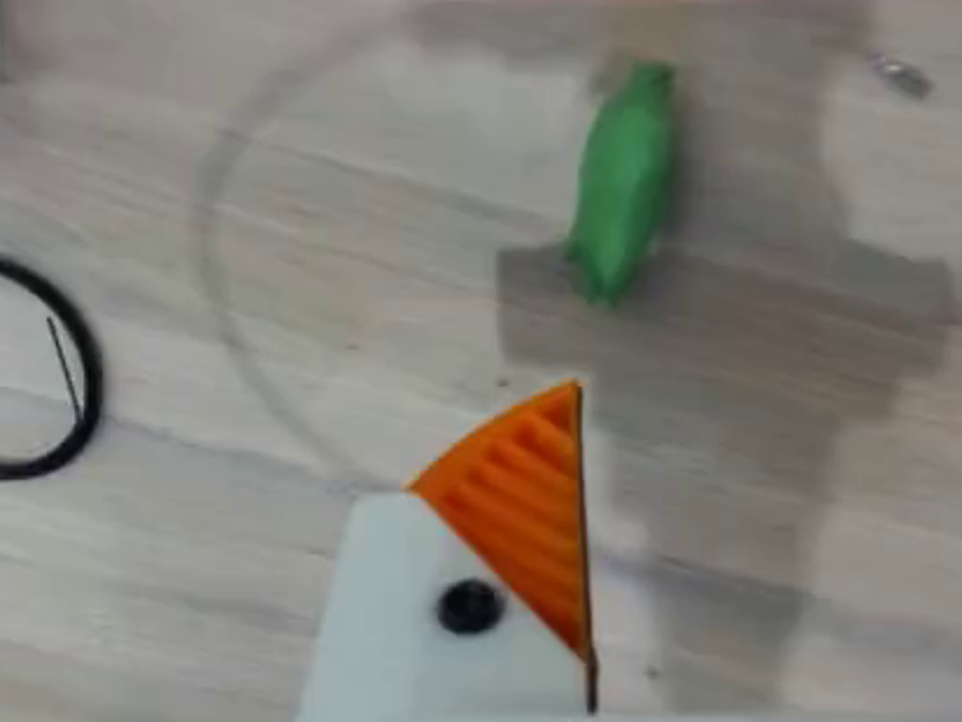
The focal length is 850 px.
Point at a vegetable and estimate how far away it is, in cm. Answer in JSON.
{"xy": [623, 168], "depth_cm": 32.3}
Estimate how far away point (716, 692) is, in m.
0.40
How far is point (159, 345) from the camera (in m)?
0.38
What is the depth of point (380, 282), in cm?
36.7
